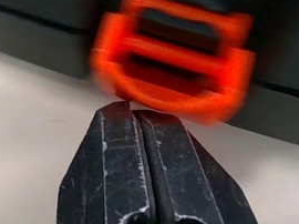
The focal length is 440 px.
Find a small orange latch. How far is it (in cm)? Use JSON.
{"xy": [175, 57], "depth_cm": 8.2}
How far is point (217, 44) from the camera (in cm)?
8.4
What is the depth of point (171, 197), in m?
0.07
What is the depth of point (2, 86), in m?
0.13
